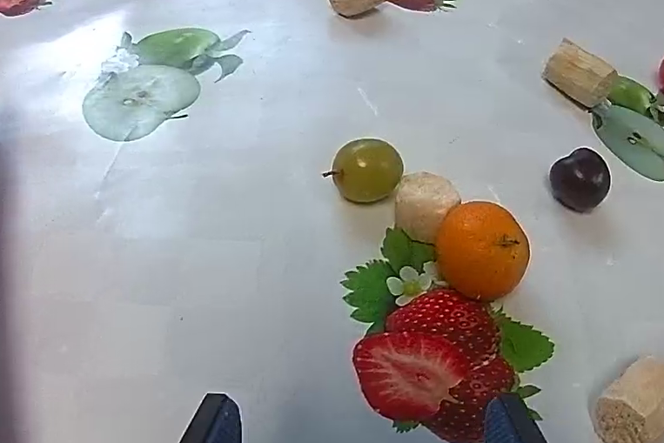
Is the breadth of the green grape at (x=366, y=168) smaller than 5.4 centimeters? (yes/no)
yes
Is the breadth of the orange at (x=482, y=247) smaller than 8 centimeters? (yes/no)
yes
